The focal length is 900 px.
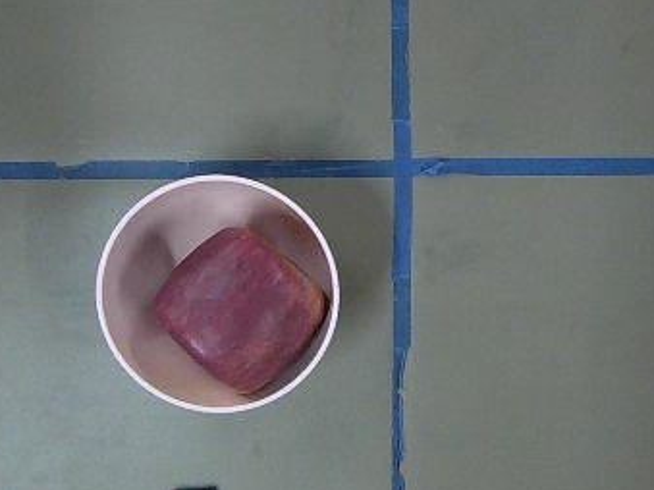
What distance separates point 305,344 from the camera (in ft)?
1.55

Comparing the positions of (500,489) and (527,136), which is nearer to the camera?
(527,136)

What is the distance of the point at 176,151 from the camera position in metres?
0.50

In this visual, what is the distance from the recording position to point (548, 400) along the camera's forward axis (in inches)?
20.00

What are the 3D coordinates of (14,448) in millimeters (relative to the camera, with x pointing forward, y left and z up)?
(538, 175, -114)

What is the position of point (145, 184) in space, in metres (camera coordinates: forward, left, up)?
(0.509, 0.100, 0.034)

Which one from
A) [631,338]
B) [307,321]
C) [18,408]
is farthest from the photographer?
[18,408]

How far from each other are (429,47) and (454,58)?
0.050 feet

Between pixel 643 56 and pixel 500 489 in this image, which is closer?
pixel 643 56

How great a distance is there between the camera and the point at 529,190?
0.49 metres

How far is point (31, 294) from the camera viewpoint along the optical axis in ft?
1.72

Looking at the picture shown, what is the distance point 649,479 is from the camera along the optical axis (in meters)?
0.51

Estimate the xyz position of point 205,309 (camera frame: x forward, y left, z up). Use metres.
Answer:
(0.465, 0.061, -0.032)

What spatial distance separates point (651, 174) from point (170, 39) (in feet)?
0.90

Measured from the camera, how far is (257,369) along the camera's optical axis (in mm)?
469

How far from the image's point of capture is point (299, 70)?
490 mm

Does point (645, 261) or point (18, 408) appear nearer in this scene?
point (645, 261)

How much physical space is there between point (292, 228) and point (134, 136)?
0.331ft

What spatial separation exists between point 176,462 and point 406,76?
10.05 inches

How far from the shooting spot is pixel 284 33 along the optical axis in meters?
0.49

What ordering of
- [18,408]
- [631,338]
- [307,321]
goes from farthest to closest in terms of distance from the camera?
[18,408]
[631,338]
[307,321]

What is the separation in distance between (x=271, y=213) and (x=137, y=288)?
8.0 centimetres

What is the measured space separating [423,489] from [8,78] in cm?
32.6
